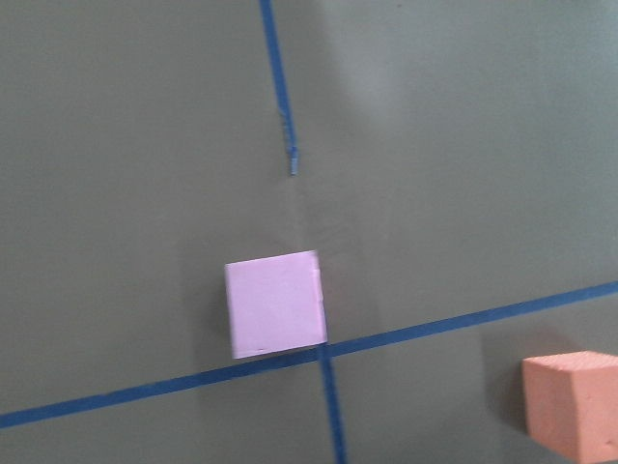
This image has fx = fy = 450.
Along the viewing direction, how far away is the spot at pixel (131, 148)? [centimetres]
about 36.4cm
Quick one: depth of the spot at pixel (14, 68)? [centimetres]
about 36.2cm
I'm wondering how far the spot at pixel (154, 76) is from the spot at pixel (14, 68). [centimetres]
about 11.2cm
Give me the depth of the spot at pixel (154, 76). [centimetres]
about 37.4cm
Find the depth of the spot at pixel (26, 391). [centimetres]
about 33.4cm
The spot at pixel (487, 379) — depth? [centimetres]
about 37.1cm
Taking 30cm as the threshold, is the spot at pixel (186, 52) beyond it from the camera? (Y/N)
Y
